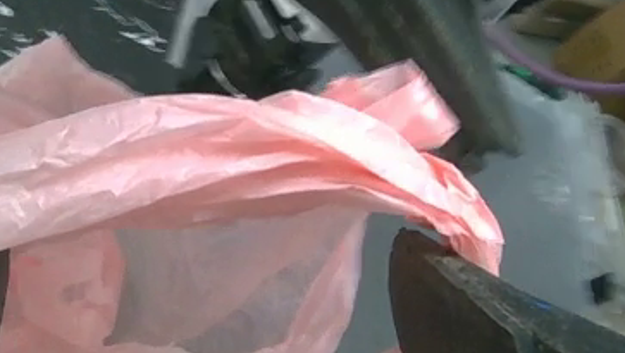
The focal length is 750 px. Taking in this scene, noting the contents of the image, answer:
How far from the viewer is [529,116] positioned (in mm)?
947

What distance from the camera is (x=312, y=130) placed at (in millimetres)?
122

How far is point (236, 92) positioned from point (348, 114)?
1.474 ft

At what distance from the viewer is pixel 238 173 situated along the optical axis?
12.0 centimetres

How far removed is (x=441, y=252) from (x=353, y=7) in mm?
46

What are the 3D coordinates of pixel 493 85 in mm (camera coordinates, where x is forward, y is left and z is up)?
(146, -33, 17)

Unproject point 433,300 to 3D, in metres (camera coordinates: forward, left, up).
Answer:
(0.125, -0.019, -0.020)

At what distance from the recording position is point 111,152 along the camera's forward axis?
115 millimetres

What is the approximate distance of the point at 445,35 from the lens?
137 mm

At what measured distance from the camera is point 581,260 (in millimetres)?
855

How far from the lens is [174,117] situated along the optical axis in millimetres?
118

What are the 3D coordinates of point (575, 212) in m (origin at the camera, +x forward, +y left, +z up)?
(0.899, -0.295, -0.040)

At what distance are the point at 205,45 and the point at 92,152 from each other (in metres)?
0.54

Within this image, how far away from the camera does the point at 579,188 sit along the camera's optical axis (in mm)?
930

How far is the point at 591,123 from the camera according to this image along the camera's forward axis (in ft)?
3.39
